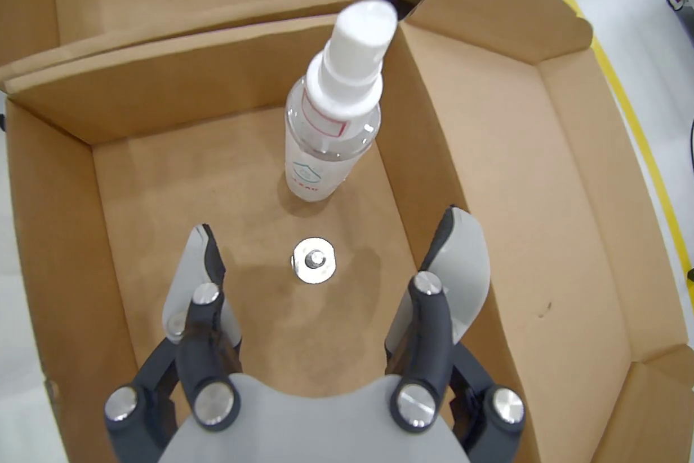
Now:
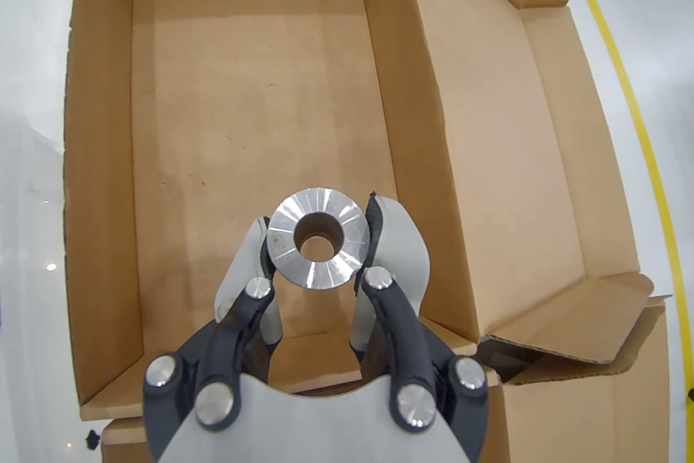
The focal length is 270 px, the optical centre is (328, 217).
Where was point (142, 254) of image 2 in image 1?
[63, 37]
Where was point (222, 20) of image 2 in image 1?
out of view
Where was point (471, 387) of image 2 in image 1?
on the gripper
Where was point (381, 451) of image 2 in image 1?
on the gripper
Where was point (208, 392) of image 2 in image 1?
on the gripper
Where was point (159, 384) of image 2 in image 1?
on the gripper
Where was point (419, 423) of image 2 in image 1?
on the gripper
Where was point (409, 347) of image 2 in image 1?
on the gripper
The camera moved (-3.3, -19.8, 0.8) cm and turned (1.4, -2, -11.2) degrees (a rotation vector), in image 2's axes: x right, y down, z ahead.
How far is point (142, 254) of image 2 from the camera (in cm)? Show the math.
Match in image 1: (63, 37)
Lens distortion: too large to triangulate
Estimated depth ≈ 19.1 cm
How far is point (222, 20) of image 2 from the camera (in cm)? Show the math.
Match in image 1: out of view, so can't triangulate
Estimated depth ≈ 22.1 cm
